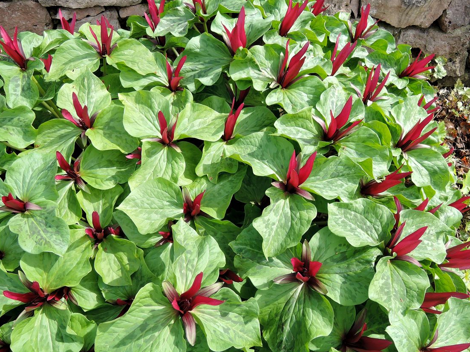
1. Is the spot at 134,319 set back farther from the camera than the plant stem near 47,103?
No
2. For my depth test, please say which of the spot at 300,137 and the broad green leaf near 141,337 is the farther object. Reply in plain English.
Given the spot at 300,137 and the broad green leaf near 141,337, the farther one from the lens is the spot at 300,137.
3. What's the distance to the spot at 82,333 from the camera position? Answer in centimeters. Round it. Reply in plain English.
The spot at 82,333 appears at a camera distance of 70 centimeters.
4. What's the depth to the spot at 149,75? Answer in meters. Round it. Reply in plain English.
In camera coordinates, the spot at 149,75 has a depth of 0.84 meters.
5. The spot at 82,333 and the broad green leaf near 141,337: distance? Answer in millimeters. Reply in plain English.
The straight-line distance between the spot at 82,333 and the broad green leaf near 141,337 is 119 millimeters.
